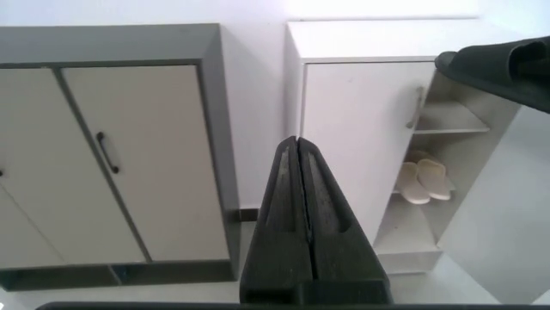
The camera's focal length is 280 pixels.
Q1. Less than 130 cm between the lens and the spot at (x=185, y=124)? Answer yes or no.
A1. yes

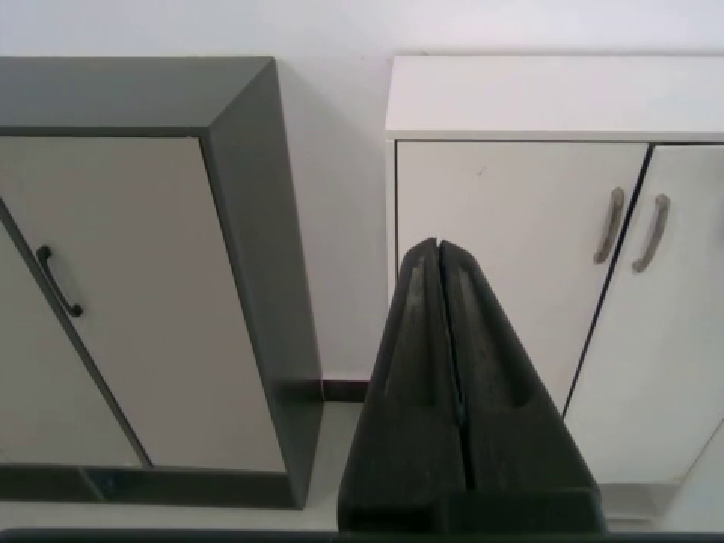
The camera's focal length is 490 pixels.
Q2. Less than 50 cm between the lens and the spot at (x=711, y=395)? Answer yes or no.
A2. no

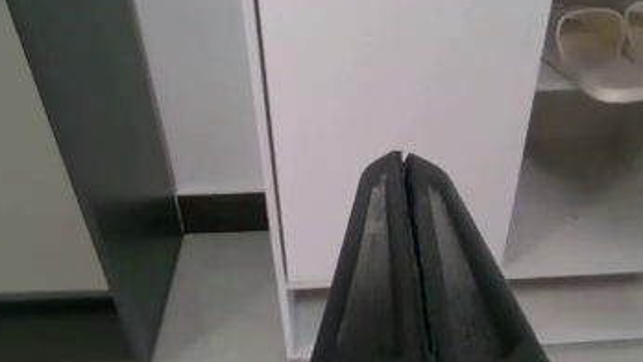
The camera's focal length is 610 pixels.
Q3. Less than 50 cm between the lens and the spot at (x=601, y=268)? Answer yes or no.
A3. no

